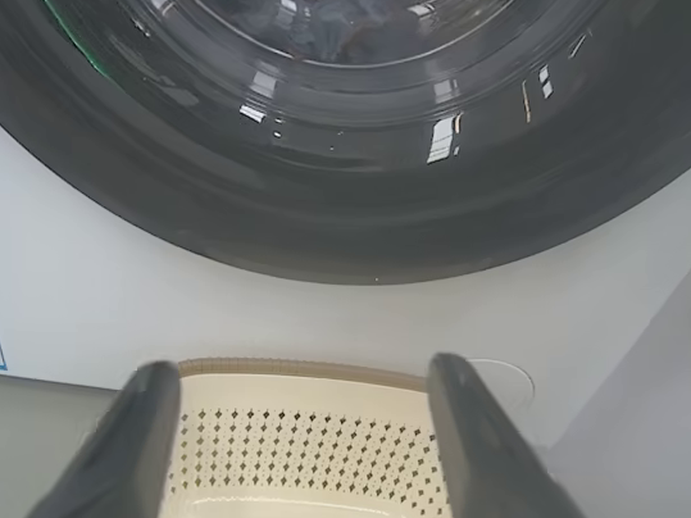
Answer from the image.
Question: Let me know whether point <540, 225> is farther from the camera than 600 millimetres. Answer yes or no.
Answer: No

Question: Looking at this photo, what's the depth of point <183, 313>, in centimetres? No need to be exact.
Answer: 45 centimetres

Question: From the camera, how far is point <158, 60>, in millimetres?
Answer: 329 millimetres

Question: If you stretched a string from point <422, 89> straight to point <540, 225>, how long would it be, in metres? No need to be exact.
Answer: 0.10 metres

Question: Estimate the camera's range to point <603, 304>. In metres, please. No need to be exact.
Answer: 0.45 metres

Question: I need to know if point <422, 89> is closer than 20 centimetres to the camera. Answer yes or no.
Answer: No

